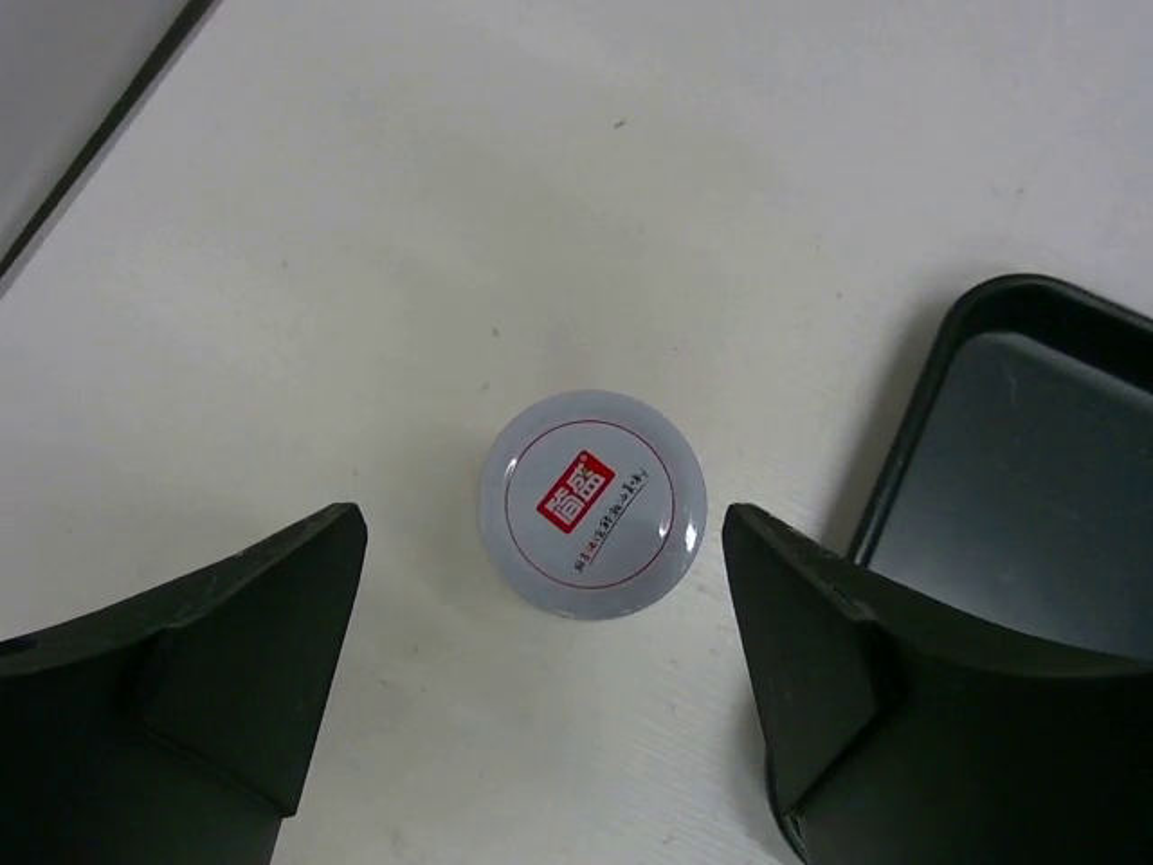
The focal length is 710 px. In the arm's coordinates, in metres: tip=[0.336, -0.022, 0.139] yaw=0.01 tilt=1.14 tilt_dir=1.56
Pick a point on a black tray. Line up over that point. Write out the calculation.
Black tray: pixel (1011, 509)
Where the gripper would land: (541, 537)
Gap right in the image ≈ 0.186 m
Gap up in the image ≈ 0.021 m
Image right, in the arm's axes = (cos(yaw), sin(yaw)) = (cos(0.01), sin(0.01)) = (1.000, 0.010)
Image up, in the arm's axes = (-sin(yaw), cos(yaw)) = (-0.010, 1.000)
Move = gap right × image right + gap up × image up = 0.186 × (1.000, 0.010) + 0.021 × (-0.010, 1.000) = (0.186, 0.023) m
Target = tip + move = (0.336, -0.022) + (0.186, 0.023) = (0.522, 0.001) m
Length of the move = √(0.186² + 0.023²) = 0.187 m
Lined up before the move (within 0.02 m)? 0.187 ≥ 0.02, so no
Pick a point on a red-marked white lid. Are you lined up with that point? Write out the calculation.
Red-marked white lid: pixel (595, 503)
Where the gripper would land: (541, 537)
Gap right in the image ≈ 0.014 m
Gap up in the image ≈ 0.008 m
Image right, in the arm's axes = (cos(yaw), sin(yaw)) = (cos(0.01), sin(0.01)) = (1.000, 0.010)
Image up, in the arm's axes = (-sin(yaw), cos(yaw)) = (-0.010, 1.000)
Move = gap right × image right + gap up × image up = 0.014 × (1.000, 0.010) + 0.008 × (-0.010, 1.000) = (0.014, 0.008) m
Target = tip + move = (0.336, -0.022) + (0.014, 0.008) = (0.350, -0.014) m
Length of the move = √(0.014² + 0.008²) = 0.016 m
Lined up (within 0.02 m)? 0.016 < 0.02, so yes
